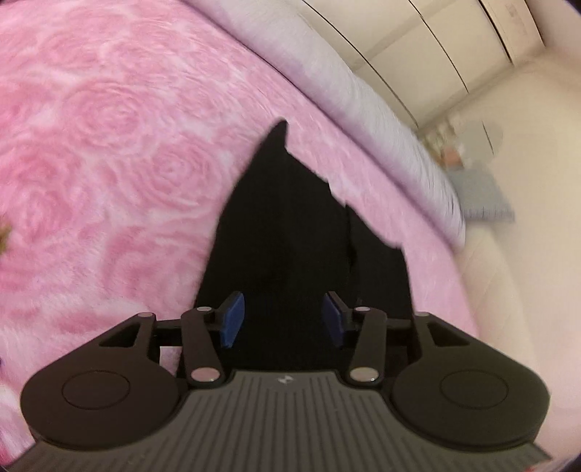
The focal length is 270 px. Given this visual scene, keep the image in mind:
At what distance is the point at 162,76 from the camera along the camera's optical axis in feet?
0.98

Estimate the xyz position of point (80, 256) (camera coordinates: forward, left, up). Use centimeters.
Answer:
(13.6, 13.0, -1.5)

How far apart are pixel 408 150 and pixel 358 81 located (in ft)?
1.03

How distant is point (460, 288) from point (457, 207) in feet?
1.27

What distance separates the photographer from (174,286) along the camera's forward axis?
0.592 feet

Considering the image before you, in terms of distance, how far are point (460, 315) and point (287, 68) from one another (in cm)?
99.4

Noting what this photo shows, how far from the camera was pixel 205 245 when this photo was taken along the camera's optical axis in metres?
0.22

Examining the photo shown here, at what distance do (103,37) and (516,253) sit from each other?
172.0cm

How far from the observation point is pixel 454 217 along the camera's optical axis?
1.08 m

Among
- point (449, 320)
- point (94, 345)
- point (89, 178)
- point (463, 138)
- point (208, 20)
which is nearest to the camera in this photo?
point (94, 345)

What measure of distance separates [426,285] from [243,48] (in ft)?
2.60

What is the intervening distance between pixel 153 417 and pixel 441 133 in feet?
7.62

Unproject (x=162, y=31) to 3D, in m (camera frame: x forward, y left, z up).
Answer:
(0.354, 0.224, 0.369)

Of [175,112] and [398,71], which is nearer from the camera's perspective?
[175,112]

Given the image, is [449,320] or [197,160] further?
[449,320]

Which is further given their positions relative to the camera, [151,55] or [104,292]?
[151,55]

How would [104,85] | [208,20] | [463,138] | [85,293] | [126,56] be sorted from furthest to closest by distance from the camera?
[463,138] > [208,20] > [126,56] > [104,85] > [85,293]

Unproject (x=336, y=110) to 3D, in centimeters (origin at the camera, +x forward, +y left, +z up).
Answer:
(72.4, -14.7, 35.7)

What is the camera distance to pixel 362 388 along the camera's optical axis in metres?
0.06

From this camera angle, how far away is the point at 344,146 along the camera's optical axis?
2.287 ft

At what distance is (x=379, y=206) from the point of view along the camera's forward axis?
2.177ft

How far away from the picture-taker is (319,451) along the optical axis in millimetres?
38

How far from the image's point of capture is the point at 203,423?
44 mm
